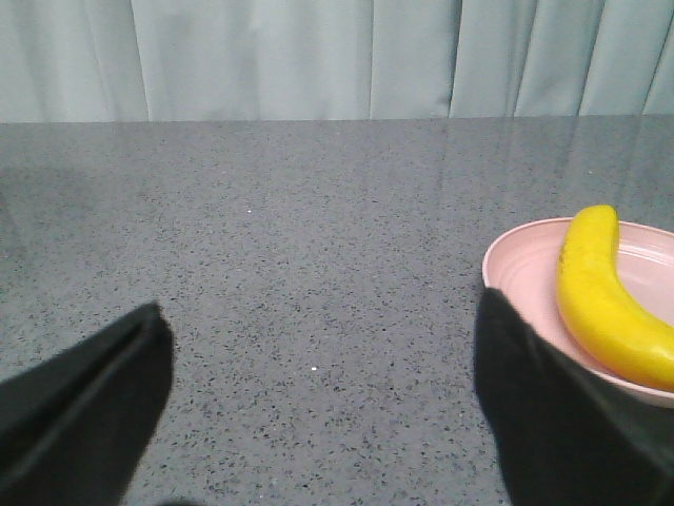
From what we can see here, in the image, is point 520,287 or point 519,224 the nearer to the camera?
point 520,287

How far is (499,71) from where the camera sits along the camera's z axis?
73.0 cm

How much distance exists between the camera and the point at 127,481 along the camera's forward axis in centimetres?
8.7

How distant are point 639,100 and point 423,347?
2.054ft

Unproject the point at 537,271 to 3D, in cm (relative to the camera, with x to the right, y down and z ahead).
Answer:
(15.5, 3.3, 40.3)

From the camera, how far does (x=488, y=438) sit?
0.283m

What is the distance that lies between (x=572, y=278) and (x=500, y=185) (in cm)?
23.5

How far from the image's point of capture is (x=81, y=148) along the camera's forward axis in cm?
66.5

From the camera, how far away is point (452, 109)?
75.6 cm

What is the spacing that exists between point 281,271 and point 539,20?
1.718 feet

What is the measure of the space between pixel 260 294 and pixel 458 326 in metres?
0.148

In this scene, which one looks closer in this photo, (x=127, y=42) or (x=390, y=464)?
(x=390, y=464)

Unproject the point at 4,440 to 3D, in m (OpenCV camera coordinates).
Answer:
(-0.041, 0.026, 0.063)

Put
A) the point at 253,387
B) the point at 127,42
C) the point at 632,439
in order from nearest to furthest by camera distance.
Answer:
the point at 632,439 < the point at 253,387 < the point at 127,42

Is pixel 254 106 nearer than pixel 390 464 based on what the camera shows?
No

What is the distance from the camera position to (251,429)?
0.945 feet

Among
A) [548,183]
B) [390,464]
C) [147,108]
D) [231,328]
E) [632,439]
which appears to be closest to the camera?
[632,439]

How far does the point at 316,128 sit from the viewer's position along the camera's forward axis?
0.725 metres

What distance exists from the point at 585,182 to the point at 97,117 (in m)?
0.655

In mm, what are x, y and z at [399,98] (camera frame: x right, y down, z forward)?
(89, -189, 746)

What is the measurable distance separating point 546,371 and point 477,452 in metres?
0.213

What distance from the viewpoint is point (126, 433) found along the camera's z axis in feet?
0.282

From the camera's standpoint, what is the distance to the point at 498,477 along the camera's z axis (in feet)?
0.857
